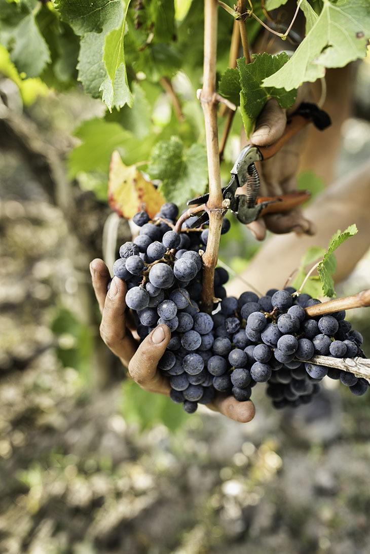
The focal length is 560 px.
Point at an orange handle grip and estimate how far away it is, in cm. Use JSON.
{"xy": [284, 201], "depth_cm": 60.3}
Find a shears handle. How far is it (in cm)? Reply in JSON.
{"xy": [298, 125], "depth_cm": 58.0}
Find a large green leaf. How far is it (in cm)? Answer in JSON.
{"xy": [257, 87], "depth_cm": 50.3}
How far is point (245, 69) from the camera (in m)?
0.49
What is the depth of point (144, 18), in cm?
58.2
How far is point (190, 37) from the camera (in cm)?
68.3
